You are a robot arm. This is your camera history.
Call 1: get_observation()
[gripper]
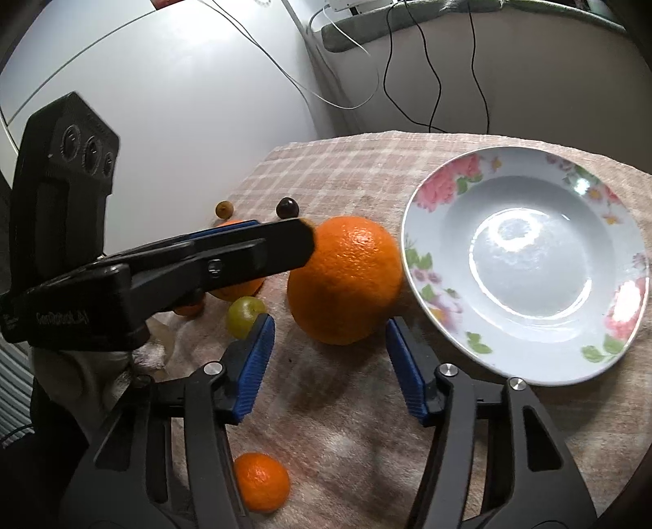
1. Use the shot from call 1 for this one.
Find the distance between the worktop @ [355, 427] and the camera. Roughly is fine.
11cm
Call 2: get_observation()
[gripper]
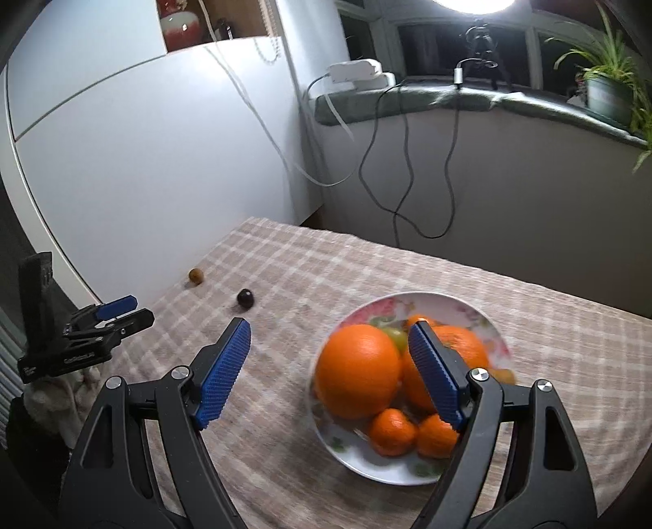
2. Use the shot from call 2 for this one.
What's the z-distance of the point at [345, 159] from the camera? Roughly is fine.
60cm
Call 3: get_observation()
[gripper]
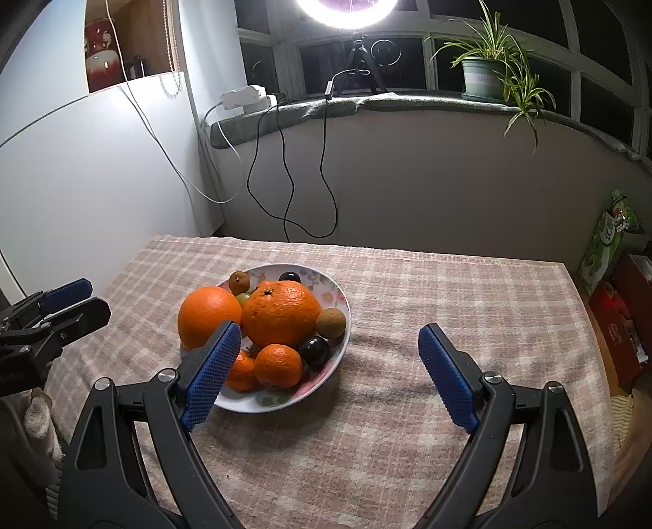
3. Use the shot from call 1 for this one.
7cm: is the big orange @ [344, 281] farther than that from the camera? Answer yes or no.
yes
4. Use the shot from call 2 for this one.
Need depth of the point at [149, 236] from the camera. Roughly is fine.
36cm
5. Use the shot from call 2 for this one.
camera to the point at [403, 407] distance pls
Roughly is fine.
16cm
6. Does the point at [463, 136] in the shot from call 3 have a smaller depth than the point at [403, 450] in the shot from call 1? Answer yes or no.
no
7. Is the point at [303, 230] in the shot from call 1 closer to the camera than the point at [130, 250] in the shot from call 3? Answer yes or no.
yes
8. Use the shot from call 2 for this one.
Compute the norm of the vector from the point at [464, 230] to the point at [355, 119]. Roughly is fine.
37cm
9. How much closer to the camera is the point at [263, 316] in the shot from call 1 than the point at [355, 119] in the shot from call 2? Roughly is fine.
40cm
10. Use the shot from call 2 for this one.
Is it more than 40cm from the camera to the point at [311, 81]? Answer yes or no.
yes
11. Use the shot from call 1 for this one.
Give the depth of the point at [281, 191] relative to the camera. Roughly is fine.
31cm
